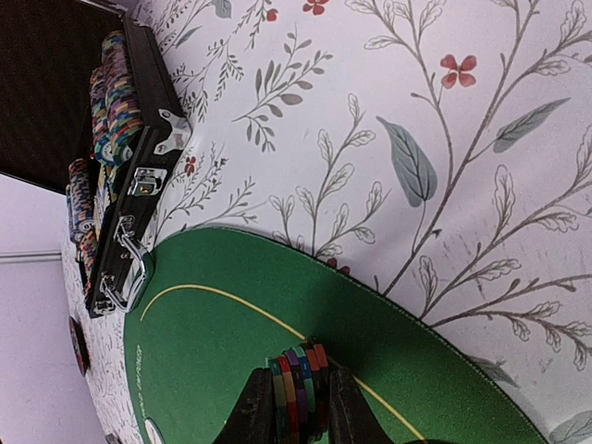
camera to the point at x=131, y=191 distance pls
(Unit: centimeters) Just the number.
19.9

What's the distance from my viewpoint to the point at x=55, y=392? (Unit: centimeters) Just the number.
63.8

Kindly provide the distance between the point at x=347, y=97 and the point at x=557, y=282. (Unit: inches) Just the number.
3.9

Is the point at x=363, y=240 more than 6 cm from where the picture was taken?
Yes.

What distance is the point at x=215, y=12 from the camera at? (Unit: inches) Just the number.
7.2

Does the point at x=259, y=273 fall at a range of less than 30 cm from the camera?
Yes.

